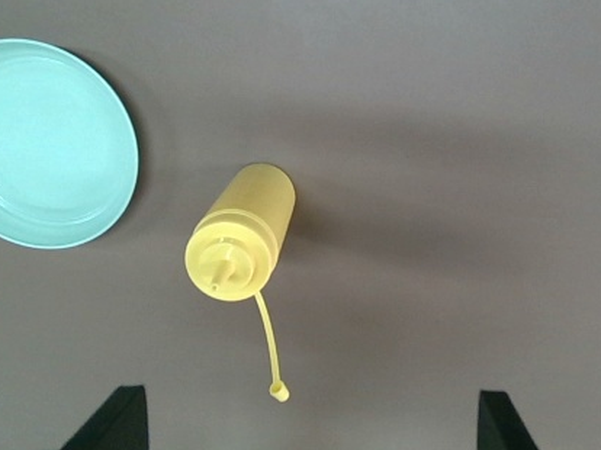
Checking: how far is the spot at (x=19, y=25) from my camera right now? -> The spot at (x=19, y=25) appears at a camera distance of 530 mm.
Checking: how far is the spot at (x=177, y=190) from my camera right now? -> The spot at (x=177, y=190) appears at a camera distance of 567 mm.
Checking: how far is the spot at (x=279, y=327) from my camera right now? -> The spot at (x=279, y=327) appears at a camera distance of 608 mm.
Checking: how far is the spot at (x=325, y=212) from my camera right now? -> The spot at (x=325, y=212) appears at a camera distance of 555 mm.
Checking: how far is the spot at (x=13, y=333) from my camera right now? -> The spot at (x=13, y=333) appears at a camera distance of 650 mm.
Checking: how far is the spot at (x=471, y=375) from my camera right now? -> The spot at (x=471, y=375) appears at a camera distance of 600 mm.
